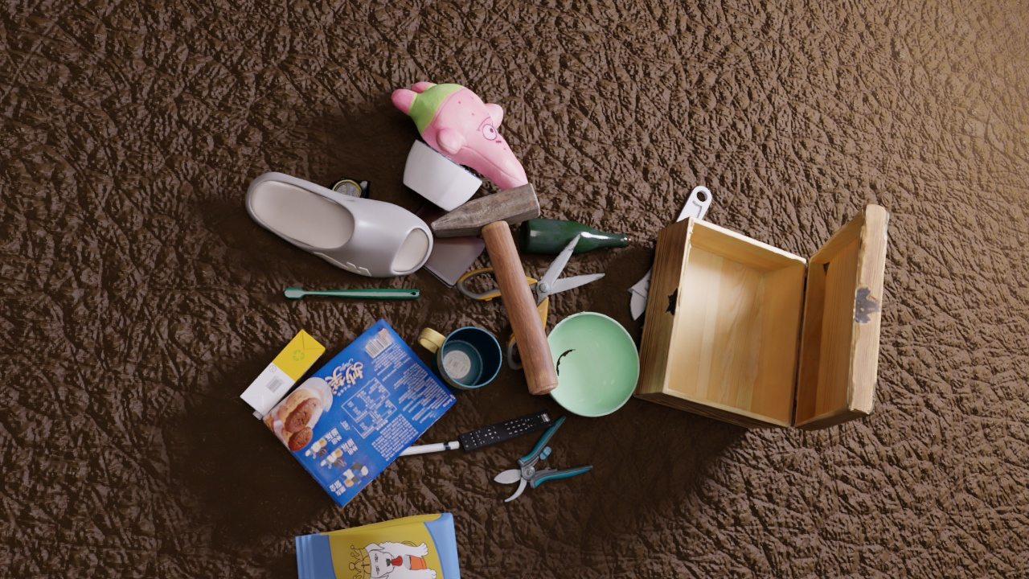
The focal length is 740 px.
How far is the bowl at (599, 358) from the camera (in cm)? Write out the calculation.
Edges: (593, 312), (593, 417)
Actual size across the line of sight ≈ 15.6 cm
Size in pixels = 417 - 312 = 105 px
Depth = focal length · actual size / size in pixels = 740 · 15.6 / 105 = 109.9 cm
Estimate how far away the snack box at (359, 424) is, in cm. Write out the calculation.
Edges: (300, 464), (419, 358)
Actual size across the line of sight ≈ 21.4 cm
Size in pixels = √((419 - 300)² + (464 - 358)²) = 159 px
Depth = focal length · actual size / size in pixels = 740 · 21.4 / 159 = 99.6 cm
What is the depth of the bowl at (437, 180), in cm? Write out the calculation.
Edges: (407, 156), (472, 196)
Actual size across the line of sight ≈ 11.2 cm
Size in pixels = √((472 - 407)² + (196 - 156)²) = 76 px
Depth = focal length · actual size / size in pixels = 740 · 11.2 / 76 = 109.1 cm
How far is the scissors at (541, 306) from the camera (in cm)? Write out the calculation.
Edges: (484, 300), (586, 232)
Actual size across the line of sight ≈ 18.3 cm
Size in pixels = √((586 - 484)² + (300 - 232)²) = 123 px
Depth = focal length · actual size / size in pixels = 740 · 18.3 / 123 = 110.1 cm
